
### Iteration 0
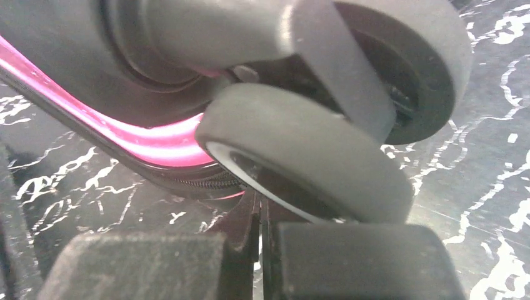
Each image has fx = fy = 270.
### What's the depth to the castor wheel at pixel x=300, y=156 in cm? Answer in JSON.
{"estimate_cm": 6.0}

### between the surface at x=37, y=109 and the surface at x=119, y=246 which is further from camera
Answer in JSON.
{"estimate": "surface at x=37, y=109"}

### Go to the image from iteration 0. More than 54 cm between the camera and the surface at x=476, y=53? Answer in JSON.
{"estimate": false}

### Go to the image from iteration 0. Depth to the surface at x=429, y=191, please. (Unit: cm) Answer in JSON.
{"estimate_cm": 23.0}


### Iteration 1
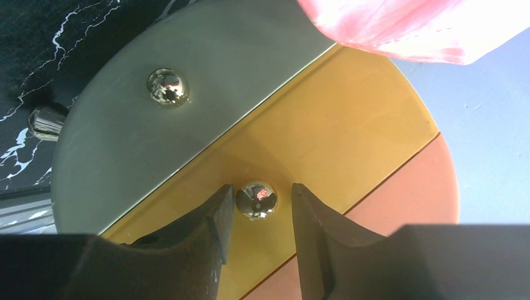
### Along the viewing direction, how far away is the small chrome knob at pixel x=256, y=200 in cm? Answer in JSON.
{"estimate_cm": 14.2}

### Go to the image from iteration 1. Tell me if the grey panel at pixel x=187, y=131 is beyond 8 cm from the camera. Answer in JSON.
{"estimate": true}

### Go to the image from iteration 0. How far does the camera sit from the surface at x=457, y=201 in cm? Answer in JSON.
{"estimate_cm": 22.3}

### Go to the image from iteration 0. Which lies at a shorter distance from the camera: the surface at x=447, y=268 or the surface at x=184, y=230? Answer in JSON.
{"estimate": "surface at x=447, y=268"}

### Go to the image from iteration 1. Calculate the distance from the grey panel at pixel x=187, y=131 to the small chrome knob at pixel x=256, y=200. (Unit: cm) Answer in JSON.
{"estimate_cm": 5.4}

